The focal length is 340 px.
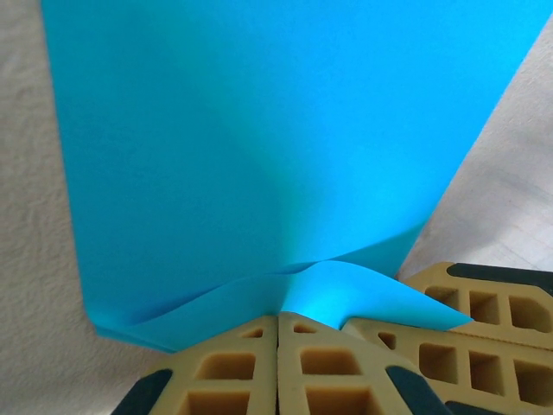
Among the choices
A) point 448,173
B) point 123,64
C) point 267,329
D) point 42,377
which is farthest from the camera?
point 448,173

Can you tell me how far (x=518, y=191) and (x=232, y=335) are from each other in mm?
149

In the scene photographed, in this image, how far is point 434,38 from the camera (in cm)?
6.6

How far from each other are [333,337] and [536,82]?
0.10 m

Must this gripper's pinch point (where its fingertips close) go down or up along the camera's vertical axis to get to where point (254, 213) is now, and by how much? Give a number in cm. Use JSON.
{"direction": "up", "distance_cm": 3.3}

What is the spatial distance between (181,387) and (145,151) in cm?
4.1

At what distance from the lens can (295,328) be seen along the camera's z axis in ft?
0.27

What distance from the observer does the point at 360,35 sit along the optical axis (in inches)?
2.20

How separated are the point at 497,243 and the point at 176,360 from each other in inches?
7.35

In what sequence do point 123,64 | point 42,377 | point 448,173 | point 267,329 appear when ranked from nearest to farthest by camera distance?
point 123,64 < point 42,377 < point 267,329 < point 448,173

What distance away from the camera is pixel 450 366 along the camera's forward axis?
9.7 cm

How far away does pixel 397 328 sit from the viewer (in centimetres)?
10.6

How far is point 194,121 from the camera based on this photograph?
49mm

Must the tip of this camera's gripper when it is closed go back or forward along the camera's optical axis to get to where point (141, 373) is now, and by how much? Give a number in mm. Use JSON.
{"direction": "back", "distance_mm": 19}

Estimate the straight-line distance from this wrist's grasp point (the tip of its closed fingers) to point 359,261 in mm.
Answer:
32

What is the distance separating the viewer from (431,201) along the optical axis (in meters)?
0.11

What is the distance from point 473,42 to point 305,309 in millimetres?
79

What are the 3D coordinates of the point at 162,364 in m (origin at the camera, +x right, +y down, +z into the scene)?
(-0.022, 0.032, 0.066)

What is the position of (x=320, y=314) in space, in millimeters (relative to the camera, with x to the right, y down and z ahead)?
(15, 34, 105)

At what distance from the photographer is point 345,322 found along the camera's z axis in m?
0.12

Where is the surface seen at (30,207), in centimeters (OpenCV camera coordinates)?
(-3.1, 0.0, 4.3)

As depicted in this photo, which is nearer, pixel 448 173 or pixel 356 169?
pixel 356 169

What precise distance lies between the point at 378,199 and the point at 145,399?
0.07 m

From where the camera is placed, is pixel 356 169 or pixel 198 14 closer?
pixel 198 14

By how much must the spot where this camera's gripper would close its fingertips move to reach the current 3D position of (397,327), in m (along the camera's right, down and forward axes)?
(0.039, 0.005, 0.013)

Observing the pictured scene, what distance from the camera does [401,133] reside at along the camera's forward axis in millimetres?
77

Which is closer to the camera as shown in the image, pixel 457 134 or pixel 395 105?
pixel 395 105
